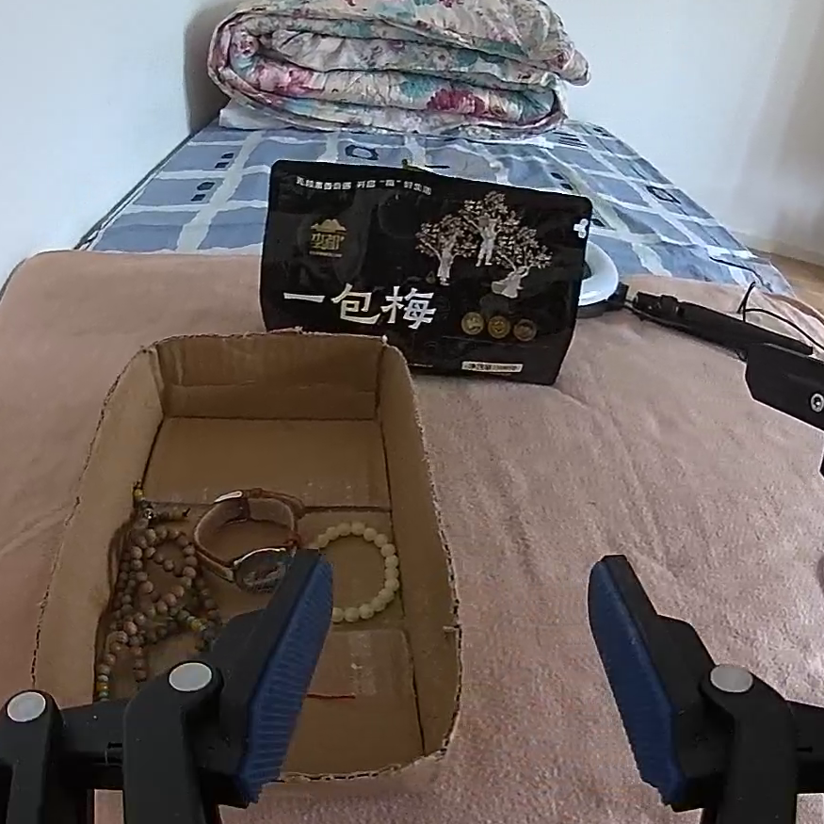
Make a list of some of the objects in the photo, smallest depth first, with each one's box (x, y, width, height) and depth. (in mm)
- brown bead necklace: [94, 489, 128, 212], 251 mm
- wristwatch: [194, 488, 110, 105], 274 mm
- cardboard box: [34, 332, 426, 451], 385 mm
- black snack bag: [261, 161, 330, 223], 417 mm

